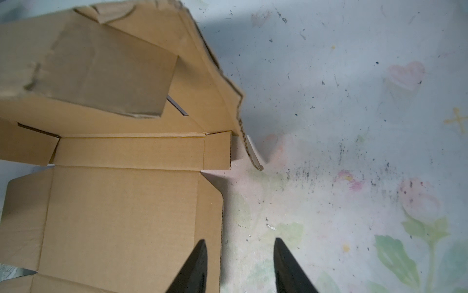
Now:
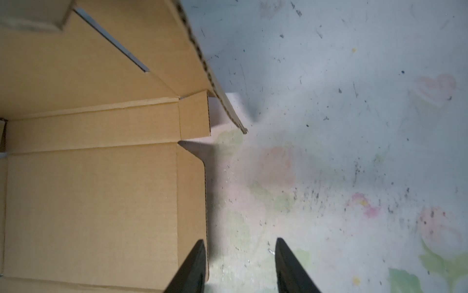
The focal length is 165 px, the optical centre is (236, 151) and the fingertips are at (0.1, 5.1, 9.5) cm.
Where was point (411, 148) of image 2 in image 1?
[388, 127]
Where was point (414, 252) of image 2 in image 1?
[396, 219]
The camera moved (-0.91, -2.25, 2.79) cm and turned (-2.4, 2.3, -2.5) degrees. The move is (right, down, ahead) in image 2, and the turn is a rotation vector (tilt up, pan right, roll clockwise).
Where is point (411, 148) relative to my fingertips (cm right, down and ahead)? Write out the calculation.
Same point in image 1: (388, 127)
Lens distortion: small
Without the rotation = (388, 127) rotated by (2.4, -2.3, 2.5) degrees = (378, 127)
Shift in x = 378 - 411 = -33 px
Pixels from centre = 378 - 236 = 142 px
Depth = (focal length · move right - pixels from centre · move ahead) / shift = (165 · (-0.91) - 142 · 2.79) / (-33) = (-150.15 - 396.18) / (-33) = -546.33 / (-33) = 16.6 cm
Right of the camera = (x - centre x) · depth / focal length = (411 - 236) · 16.6 / 165 = 17.6 cm
Down from the camera = (y - centre y) · depth / focal length = (148 - 151) · 16.6 / 165 = -0.3 cm
From the fingertips = (right, down, depth) - fingertips = (17.6, -0.3, 16.6) - (0.1, 5.1, 9.5) = (17.5, -5.4, 7.1) cm
Is that point where the fingertips would close? no
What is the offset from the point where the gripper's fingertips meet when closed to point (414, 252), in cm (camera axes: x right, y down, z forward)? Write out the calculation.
Same point in image 1: (396, 219)
Lens distortion: small
Without the rotation = (396, 219) rotated by (2.4, -2.3, 2.5) degrees = (378, 215)
Shift in y = 215 - 252 = -37 px
Pixels from centre = 215 - 151 = 64 px
Depth = (focal length · move down - pixels from centre · move ahead) / shift = (165 · (-2.25) - 64 · 2.79) / (-37) = (-371.25 - 178.56) / (-37) = -549.81 / (-37) = 14.9 cm
Right of the camera ≈ 16.2 cm
Down from the camera ≈ 8.5 cm
From the fingertips = (right, down, depth) - fingertips = (16.2, 8.5, 14.9) - (0.1, 5.1, 9.5) = (16.1, 3.4, 5.4) cm
Is that point where the fingertips would close? no
